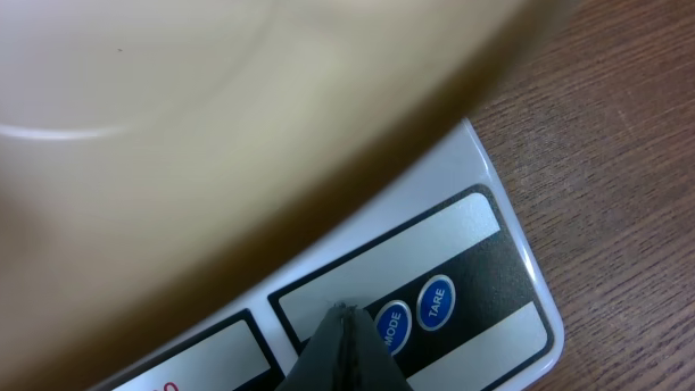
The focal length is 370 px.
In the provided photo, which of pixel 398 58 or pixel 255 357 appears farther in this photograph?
pixel 398 58

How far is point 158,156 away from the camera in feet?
0.29

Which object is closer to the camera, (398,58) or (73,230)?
(73,230)

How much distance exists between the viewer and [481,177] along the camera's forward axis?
10.7 centimetres

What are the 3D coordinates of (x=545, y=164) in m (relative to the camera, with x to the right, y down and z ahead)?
(0.072, -0.011, 0.133)

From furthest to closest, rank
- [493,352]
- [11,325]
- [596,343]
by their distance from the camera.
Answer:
[596,343] → [493,352] → [11,325]

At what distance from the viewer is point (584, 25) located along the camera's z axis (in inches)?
5.65

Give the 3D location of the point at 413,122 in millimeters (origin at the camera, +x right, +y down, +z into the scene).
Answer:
(20, -22, 110)

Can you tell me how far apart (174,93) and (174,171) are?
0.02m

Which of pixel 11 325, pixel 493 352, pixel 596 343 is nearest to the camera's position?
pixel 11 325

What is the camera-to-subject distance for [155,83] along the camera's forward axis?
3.56 inches

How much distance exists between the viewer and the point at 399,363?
10.0 cm

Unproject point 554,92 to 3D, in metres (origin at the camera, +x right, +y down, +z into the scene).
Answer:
(0.078, -0.039, 0.138)

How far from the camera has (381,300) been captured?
0.10 metres

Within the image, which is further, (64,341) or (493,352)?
(493,352)

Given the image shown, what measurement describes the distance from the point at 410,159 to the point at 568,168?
69mm

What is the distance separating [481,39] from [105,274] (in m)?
0.14

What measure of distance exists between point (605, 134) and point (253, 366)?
0.15 metres

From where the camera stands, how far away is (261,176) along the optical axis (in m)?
0.10

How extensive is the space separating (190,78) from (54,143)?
34mm

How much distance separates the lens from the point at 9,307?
0.265 feet

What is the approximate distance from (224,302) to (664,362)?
0.500 ft

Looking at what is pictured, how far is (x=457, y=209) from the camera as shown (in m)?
0.10
